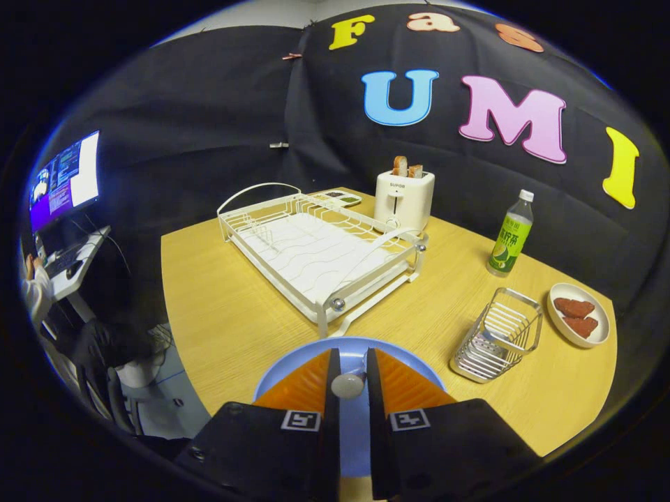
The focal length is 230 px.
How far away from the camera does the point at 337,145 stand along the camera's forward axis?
89.6cm

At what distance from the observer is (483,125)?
0.467 meters

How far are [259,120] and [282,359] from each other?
110.9cm

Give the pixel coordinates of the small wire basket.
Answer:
(498, 334)

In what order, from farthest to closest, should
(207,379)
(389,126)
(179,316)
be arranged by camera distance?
(389,126)
(179,316)
(207,379)

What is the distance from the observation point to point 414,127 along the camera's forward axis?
2.071 ft

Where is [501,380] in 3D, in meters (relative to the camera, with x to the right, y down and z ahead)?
(0.214, 0.195, 0.191)

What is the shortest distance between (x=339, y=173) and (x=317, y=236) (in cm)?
54.9

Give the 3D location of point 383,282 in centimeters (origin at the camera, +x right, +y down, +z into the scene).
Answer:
(8.1, 6.1, 37.5)

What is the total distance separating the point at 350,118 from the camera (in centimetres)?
78.5

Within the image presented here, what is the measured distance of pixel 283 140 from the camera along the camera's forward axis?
3.262ft

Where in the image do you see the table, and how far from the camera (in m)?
(231, 314), 0.325 m

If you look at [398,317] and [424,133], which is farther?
[424,133]

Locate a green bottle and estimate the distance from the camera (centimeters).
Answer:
(510,237), 35.2 centimeters

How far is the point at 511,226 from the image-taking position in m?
0.345

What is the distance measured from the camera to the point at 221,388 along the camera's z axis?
0.670ft

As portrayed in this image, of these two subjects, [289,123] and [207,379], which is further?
[289,123]

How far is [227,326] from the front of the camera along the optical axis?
0.301m

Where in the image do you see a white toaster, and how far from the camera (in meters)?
(405, 201), 0.481 meters

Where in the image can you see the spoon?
(348, 385)

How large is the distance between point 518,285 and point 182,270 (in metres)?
0.742

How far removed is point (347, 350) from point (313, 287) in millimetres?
150

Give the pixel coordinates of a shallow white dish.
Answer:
[558, 323]
